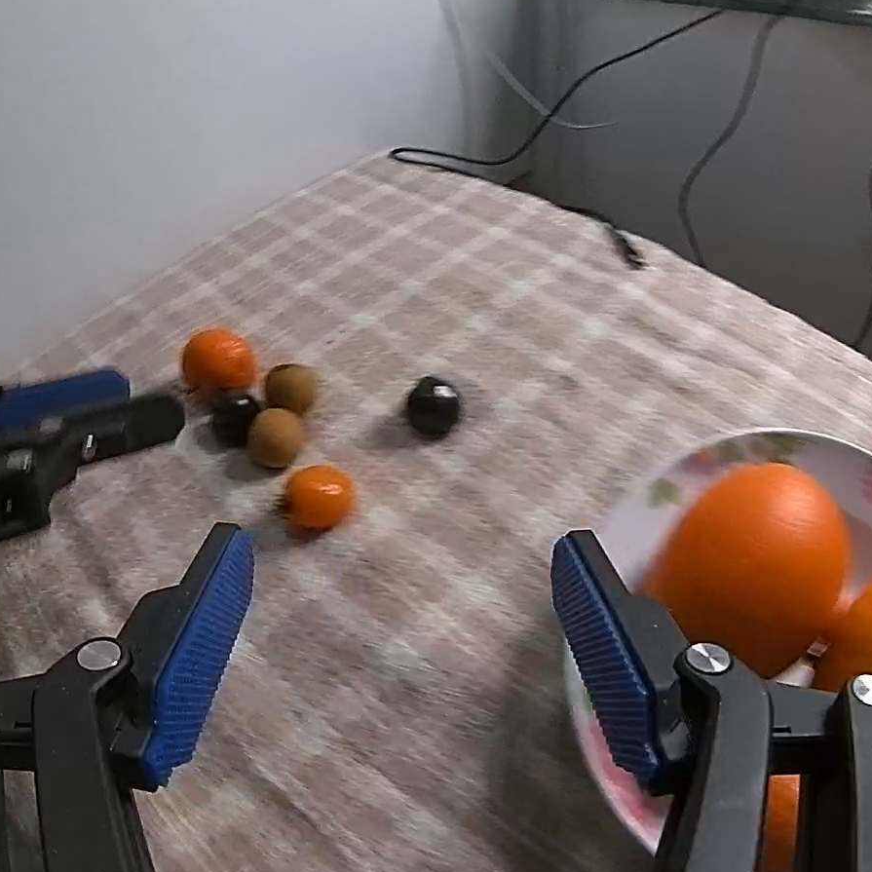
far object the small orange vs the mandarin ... The mandarin.
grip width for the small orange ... 2.8 cm.
